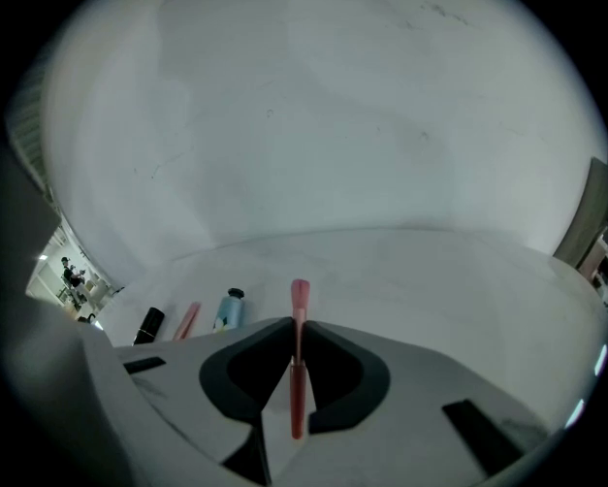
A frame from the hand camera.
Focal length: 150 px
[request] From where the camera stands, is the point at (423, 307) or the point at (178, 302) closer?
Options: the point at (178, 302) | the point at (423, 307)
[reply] the point at (423, 307)
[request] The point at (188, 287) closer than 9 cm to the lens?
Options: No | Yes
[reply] No
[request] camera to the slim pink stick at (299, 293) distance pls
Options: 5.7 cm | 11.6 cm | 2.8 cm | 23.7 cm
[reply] 11.6 cm
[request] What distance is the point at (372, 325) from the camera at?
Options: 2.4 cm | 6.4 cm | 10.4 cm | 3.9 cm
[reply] 10.4 cm
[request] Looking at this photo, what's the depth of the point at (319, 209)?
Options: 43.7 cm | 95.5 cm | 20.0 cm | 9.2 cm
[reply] 20.0 cm
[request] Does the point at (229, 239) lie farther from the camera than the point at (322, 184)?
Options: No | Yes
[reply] Yes
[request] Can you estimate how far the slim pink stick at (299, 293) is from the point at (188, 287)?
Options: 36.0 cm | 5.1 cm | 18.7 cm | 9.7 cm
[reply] 18.7 cm
